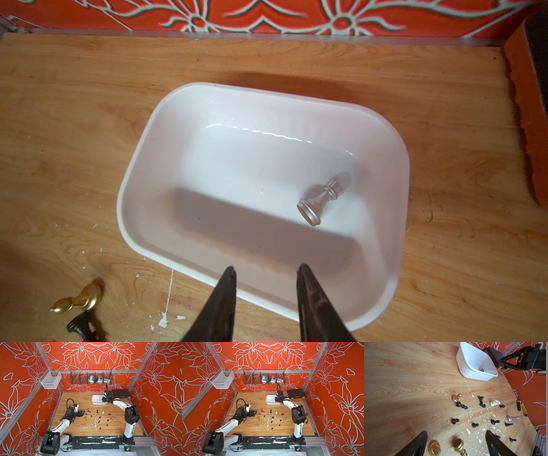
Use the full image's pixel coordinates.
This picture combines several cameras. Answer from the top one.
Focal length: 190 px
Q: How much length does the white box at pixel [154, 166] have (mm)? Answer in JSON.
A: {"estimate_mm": 249}
